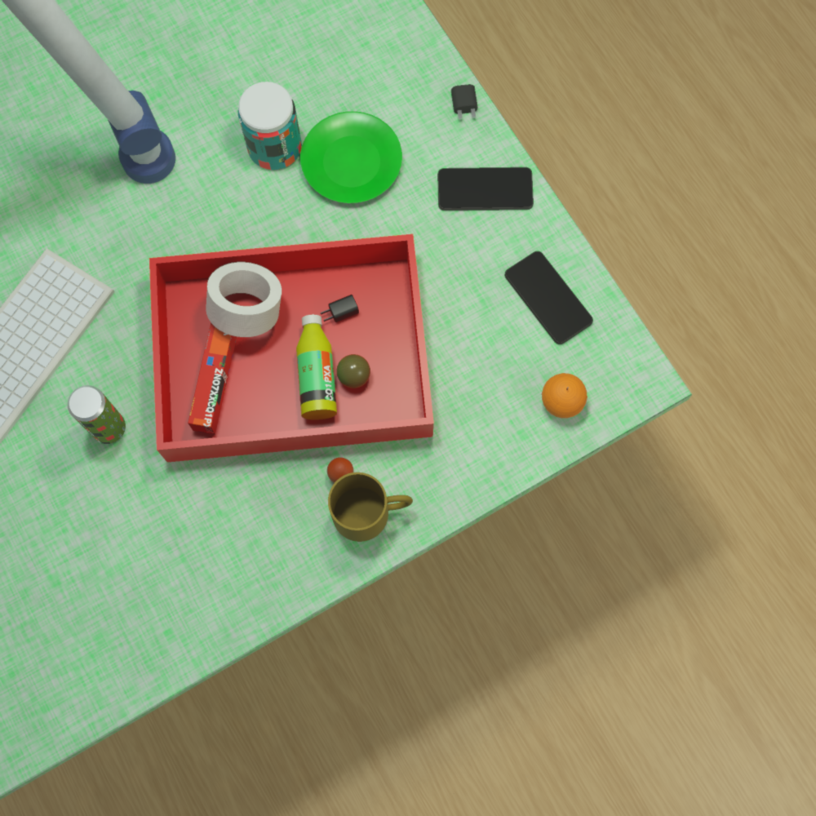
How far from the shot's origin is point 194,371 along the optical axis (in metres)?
1.81

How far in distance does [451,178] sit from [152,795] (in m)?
1.30

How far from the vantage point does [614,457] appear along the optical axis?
2459 mm

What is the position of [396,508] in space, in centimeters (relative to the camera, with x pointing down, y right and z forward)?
(14.7, -1.6, 173.1)

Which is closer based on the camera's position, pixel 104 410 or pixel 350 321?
pixel 104 410

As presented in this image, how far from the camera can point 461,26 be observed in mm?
2750

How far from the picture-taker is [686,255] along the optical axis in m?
2.59

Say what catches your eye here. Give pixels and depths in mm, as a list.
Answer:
- can [96,414]: 1661 mm
- ball [353,370]: 1761 mm

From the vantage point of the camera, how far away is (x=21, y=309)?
1832mm

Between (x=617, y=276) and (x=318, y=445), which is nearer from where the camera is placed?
(x=318, y=445)

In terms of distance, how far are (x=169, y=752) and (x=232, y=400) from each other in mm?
863

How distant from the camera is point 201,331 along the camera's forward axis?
6.012 feet

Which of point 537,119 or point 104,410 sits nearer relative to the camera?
point 104,410

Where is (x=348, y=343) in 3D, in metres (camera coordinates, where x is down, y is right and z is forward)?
(-0.098, -0.092, 1.826)

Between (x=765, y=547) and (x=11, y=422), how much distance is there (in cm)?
148.1

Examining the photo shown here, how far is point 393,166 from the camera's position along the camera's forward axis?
1.90 meters

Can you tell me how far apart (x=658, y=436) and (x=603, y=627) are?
41.4 centimetres

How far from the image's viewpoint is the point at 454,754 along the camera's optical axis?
2294 mm
